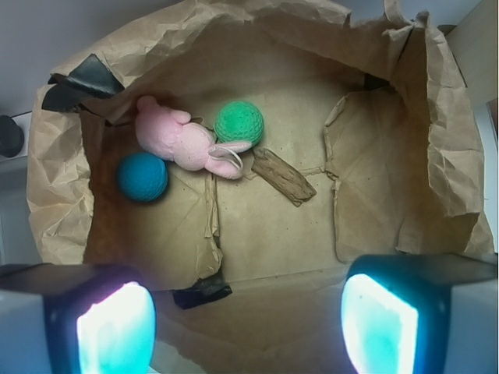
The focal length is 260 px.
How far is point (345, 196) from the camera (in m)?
0.221
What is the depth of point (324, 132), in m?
0.213
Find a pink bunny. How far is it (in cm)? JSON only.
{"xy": [181, 143], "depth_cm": 19.2}
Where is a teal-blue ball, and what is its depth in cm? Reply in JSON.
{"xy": [144, 176], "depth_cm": 19.9}
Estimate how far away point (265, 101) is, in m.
0.229
